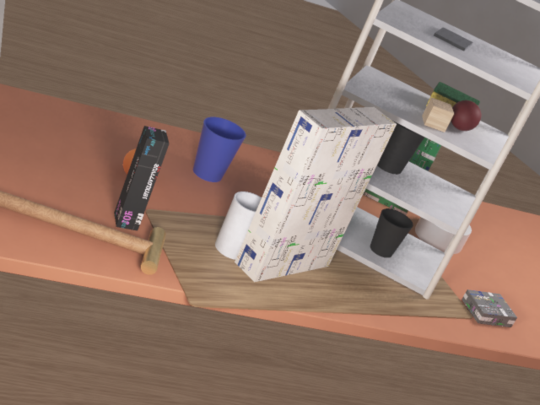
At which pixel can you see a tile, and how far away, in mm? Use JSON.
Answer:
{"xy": [453, 39], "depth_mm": 1824}

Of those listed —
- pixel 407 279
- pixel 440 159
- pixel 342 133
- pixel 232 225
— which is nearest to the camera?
pixel 342 133

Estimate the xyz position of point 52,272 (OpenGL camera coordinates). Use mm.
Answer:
(-339, -110, -1592)

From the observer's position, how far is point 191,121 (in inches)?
172.59

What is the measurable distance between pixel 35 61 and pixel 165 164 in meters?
2.512

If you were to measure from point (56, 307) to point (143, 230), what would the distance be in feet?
4.287

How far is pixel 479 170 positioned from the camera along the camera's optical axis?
5129 mm

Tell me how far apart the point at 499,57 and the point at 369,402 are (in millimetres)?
1573

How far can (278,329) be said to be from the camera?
130.07 inches

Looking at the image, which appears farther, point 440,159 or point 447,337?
point 440,159

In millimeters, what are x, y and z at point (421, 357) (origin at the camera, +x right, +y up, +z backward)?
(516, -528, -3472)

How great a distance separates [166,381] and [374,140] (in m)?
1.386

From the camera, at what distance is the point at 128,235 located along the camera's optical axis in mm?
1686

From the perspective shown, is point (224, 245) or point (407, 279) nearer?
point (224, 245)

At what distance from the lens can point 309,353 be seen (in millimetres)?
3250

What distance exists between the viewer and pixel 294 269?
5.955ft

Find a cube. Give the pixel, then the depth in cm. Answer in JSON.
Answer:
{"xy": [438, 115], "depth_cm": 182.5}

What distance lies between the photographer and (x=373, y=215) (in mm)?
2113

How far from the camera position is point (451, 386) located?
3392 millimetres
